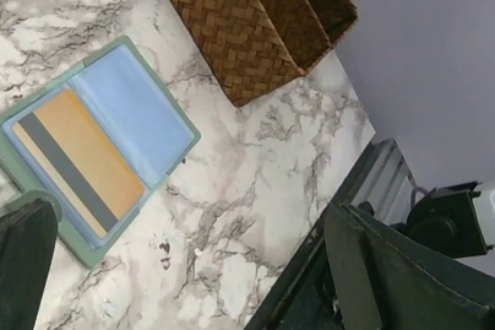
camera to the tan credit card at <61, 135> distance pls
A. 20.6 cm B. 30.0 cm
B.
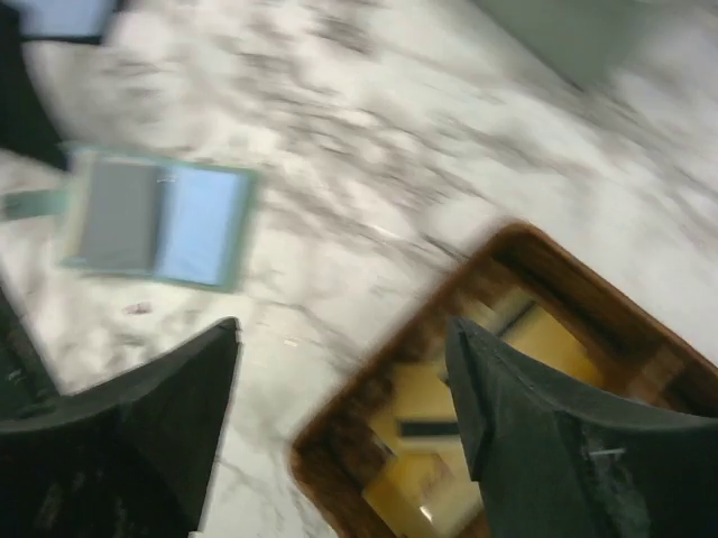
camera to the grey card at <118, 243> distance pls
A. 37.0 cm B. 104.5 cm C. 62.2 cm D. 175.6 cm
A.
